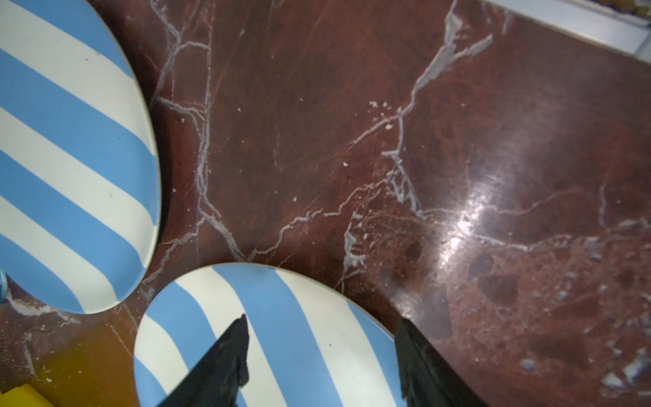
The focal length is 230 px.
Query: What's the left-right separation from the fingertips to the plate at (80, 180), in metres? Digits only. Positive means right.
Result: -0.155
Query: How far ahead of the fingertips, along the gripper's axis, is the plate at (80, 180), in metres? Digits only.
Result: 0.079
